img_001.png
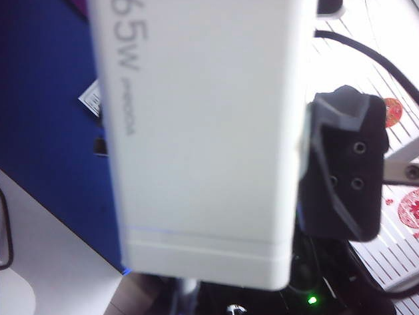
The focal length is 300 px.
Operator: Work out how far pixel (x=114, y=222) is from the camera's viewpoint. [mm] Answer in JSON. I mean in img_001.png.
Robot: {"result_mm": 642}
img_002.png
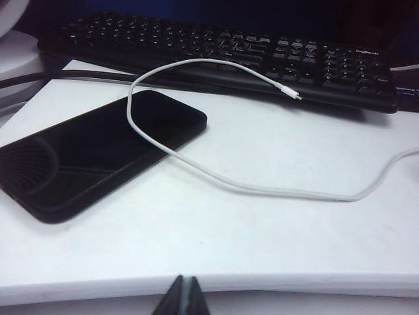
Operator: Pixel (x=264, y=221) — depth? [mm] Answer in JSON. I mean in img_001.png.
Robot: {"result_mm": 66}
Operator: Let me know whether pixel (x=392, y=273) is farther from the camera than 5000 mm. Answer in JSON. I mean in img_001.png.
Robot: {"result": false}
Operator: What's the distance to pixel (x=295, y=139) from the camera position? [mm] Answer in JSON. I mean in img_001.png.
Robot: {"result_mm": 62}
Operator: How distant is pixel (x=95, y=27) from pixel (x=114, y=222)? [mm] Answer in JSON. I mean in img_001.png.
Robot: {"result_mm": 629}
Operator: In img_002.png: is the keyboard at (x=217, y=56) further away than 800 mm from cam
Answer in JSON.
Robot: {"result": false}
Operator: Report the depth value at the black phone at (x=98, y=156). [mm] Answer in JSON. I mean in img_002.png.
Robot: {"result_mm": 225}
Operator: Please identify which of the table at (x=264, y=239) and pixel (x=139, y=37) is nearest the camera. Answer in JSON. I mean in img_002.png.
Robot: {"result": "table at (x=264, y=239)"}
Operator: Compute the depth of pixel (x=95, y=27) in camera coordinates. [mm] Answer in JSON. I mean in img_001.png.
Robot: {"result_mm": 62}
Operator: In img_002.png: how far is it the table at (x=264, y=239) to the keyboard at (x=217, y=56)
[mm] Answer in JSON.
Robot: {"result_mm": 254}
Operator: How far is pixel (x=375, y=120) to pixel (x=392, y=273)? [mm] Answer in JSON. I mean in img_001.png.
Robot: {"result_mm": 2361}
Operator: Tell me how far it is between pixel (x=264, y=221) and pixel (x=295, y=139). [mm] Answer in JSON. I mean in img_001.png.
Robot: {"result_mm": 19}
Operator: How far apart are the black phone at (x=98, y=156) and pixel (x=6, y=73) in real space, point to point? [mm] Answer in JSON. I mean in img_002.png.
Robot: {"result_mm": 203}
